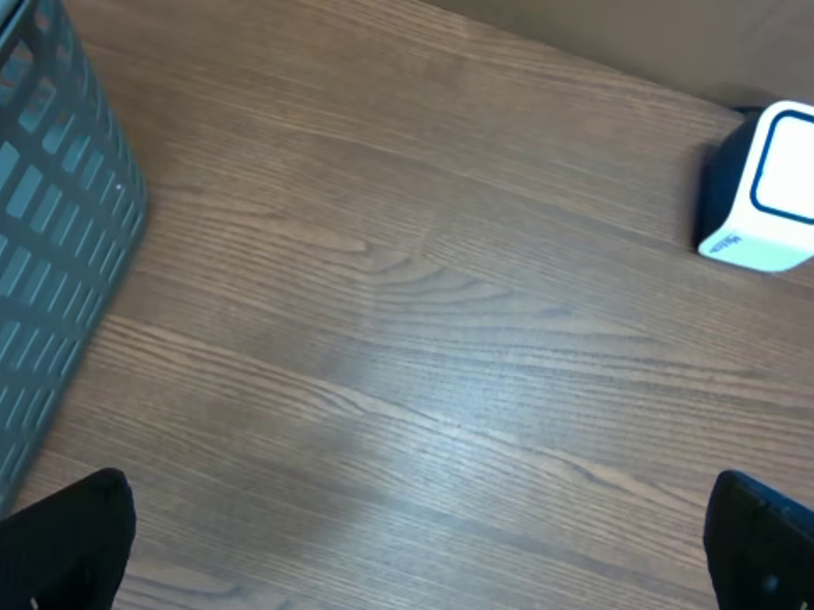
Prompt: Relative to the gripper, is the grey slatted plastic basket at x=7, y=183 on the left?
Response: Yes

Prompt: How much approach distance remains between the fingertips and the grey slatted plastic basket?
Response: 17.8 cm

